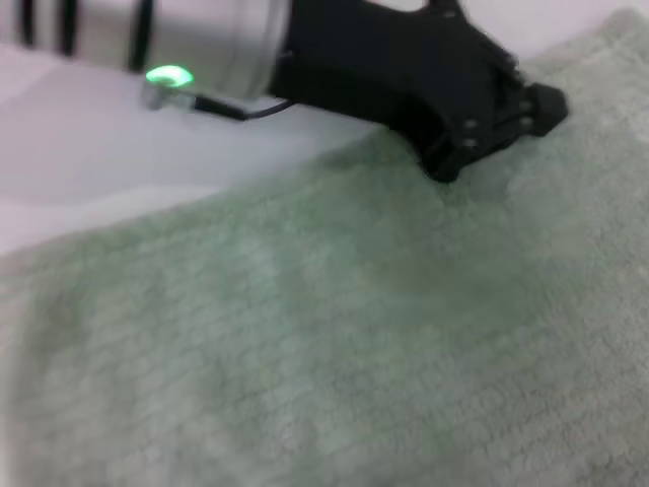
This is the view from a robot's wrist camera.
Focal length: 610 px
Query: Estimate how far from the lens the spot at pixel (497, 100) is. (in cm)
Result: 26.8 centimetres.
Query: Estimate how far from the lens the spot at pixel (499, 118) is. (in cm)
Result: 26.5 centimetres.
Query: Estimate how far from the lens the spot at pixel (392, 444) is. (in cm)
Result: 23.8 centimetres.
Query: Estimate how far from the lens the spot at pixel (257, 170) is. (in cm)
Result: 29.5 centimetres.
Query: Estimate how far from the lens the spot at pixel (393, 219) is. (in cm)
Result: 28.1 centimetres.
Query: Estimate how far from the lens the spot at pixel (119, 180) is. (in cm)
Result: 29.3 centimetres.
